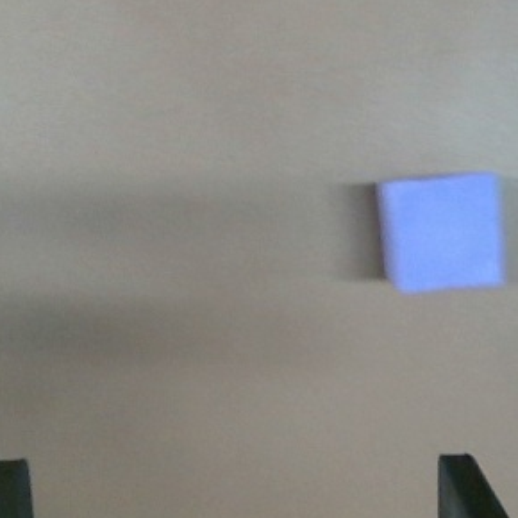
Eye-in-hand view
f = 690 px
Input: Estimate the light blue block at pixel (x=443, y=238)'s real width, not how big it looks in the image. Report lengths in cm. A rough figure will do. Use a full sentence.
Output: Edge to edge, the light blue block at pixel (x=443, y=238) spans 6 centimeters.
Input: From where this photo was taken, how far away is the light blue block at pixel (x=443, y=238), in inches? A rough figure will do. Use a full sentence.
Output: The estimated depth of the light blue block at pixel (x=443, y=238) from the camera is 15 inches.
